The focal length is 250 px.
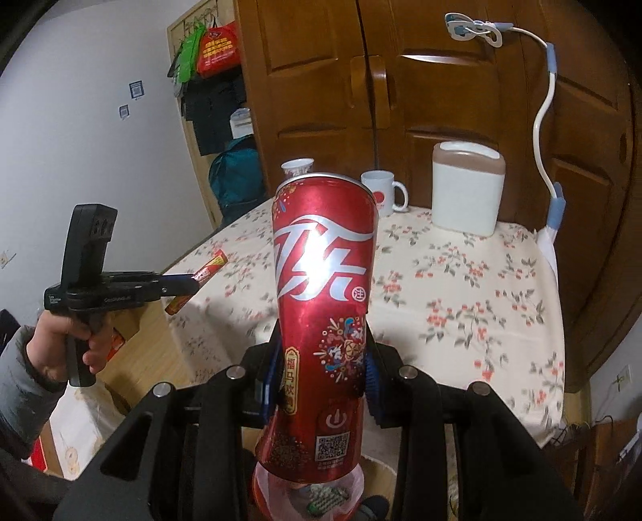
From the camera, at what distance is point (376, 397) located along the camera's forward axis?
0.074 meters

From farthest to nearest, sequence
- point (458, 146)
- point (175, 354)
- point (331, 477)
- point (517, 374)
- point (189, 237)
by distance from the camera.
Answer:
1. point (189, 237)
2. point (175, 354)
3. point (458, 146)
4. point (517, 374)
5. point (331, 477)

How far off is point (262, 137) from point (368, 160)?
1.206ft

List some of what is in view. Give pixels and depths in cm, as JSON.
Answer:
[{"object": "wrapper", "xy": [209, 271], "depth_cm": 26.2}, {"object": "red soda can", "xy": [321, 305], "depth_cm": 8.8}]

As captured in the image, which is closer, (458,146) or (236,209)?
(458,146)

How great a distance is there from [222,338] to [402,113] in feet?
2.111

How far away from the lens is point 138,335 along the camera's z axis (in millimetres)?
1343

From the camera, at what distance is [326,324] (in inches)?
3.40

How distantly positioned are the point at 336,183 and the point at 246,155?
825 millimetres

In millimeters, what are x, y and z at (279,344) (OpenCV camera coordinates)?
(-15, 32, 95)

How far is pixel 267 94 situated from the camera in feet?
2.025

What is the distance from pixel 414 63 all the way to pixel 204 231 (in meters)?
2.233

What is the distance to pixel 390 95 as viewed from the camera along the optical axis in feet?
1.553

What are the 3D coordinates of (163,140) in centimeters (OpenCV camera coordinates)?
(-125.8, -102.4, 154.3)

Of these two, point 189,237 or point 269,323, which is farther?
point 189,237

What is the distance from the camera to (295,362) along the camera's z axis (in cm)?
8.5

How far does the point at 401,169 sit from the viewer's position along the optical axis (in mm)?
581

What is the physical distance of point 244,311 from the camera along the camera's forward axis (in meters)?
0.389
